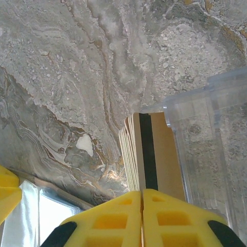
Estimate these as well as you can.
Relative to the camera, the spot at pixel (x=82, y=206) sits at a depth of 197 millimetres.
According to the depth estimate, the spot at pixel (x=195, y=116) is 137 millimetres from the camera.
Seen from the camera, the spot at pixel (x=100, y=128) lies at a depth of 182 millimetres.
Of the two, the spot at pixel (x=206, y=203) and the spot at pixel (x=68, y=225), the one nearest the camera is the spot at pixel (x=68, y=225).
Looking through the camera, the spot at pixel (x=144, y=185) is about 98 millimetres away.
